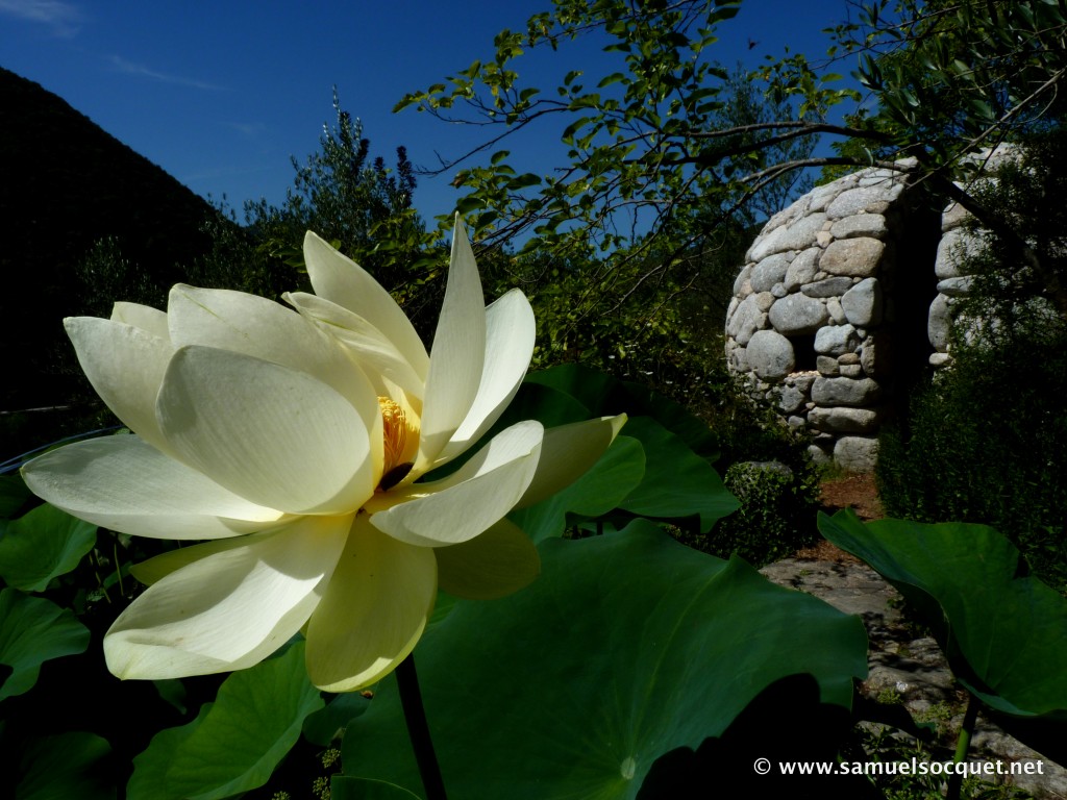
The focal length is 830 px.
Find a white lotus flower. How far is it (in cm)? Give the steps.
Pixel: (309, 470)
Edge pixels: (41, 495), (621, 418)
Size in pixels = √((621 − 41)² + (495 − 418)²) = 585 px
True size ≈ 19.9 cm
Depth = focal length × true size ÷ size in pixels = 830 × 19.9 ÷ 585 = 28.2 cm
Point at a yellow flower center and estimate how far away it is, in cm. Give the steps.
Pixel: (394, 443)
Edge pixels: (393, 400), (394, 485)
Size in pixels = √((394 − 393)² + (485 − 400)²) = 85 px
True size ≈ 3.3 cm
Depth = focal length × true size ÷ size in pixels = 830 × 3.3 ÷ 85 = 32.2 cm
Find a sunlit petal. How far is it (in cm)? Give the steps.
Pixel: (142, 492)
Edge pixels: (27, 464), (278, 524)
Size in pixels = √((278 − 27)² + (524 − 464)²) = 258 px
True size ≈ 9.0 cm
Depth = focal length × true size ÷ size in pixels = 830 × 9.0 ÷ 258 = 29.0 cm
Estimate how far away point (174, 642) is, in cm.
26.4
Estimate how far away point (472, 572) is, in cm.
28.3
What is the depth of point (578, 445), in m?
0.28
